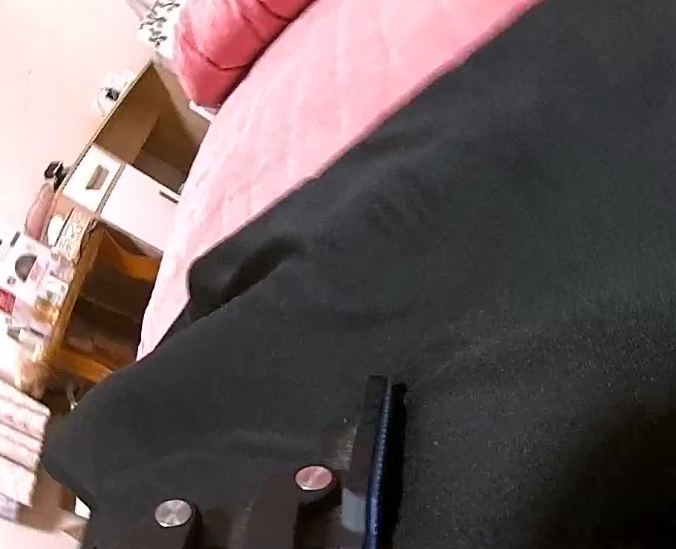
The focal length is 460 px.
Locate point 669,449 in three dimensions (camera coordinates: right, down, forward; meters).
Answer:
(0.058, 0.033, 0.061)

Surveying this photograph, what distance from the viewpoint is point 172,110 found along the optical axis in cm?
213.5

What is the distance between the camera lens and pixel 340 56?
348 mm

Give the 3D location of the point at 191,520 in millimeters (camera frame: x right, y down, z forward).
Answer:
(-29, 45, 72)

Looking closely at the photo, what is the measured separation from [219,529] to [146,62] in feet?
7.67

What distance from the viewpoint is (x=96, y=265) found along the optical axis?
1.40m

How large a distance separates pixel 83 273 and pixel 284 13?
1023mm

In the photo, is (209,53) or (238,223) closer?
(238,223)

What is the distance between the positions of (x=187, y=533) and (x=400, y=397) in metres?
0.06

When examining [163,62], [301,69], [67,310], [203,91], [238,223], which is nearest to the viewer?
[238,223]

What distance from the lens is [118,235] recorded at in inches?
58.69

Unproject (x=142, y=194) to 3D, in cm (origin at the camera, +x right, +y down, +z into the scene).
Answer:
(-74.3, -29.1, 158.3)

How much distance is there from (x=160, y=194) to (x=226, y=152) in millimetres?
1274

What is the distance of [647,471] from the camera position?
6.2cm

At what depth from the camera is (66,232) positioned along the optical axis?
1270mm

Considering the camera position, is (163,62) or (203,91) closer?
(203,91)

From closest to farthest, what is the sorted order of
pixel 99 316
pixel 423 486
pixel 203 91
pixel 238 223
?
pixel 423 486, pixel 238 223, pixel 203 91, pixel 99 316

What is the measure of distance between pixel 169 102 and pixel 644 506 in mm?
2429

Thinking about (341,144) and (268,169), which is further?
(268,169)

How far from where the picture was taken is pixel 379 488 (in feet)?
0.27

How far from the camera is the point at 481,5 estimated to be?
211 mm

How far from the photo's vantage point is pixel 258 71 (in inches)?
24.29
